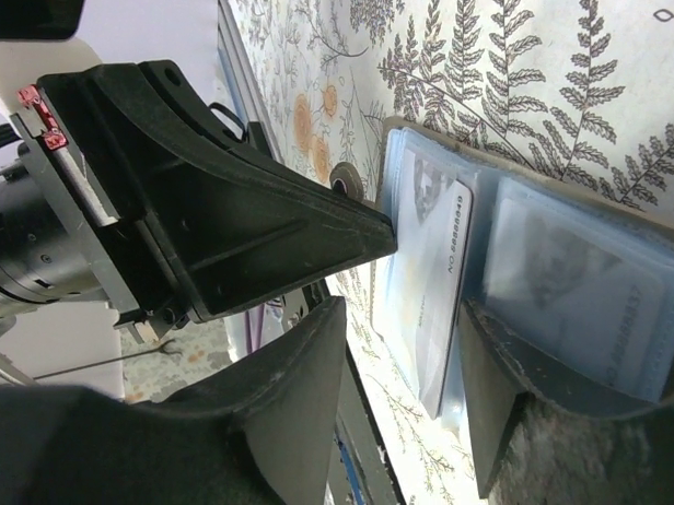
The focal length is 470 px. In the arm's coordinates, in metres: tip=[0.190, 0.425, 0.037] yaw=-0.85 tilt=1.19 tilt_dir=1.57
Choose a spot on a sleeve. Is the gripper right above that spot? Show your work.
Sleeve: pixel (428, 276)
Where the gripper would land: (443, 298)
Error right in the image ≈ -0.012 m
Error up in the image ≈ 0.004 m
Image right, in the arm's axes = (cos(yaw), sin(yaw)) = (cos(-0.85), sin(-0.85)) = (0.660, -0.751)
Image up, in the arm's axes = (-sin(yaw), cos(yaw)) = (0.751, 0.660)
Move = error right × image right + error up × image up = -0.012 × (0.660, -0.751) + 0.004 × (0.751, 0.660) = (-0.005, 0.012) m
New position = tip + move = (0.190, 0.425) + (-0.005, 0.012) = (0.185, 0.437) m
Distance to move = √((-0.005)² + 0.012²) = 0.013 m
Lined up (within 0.02 m)? 0.013 < 0.02, so yes
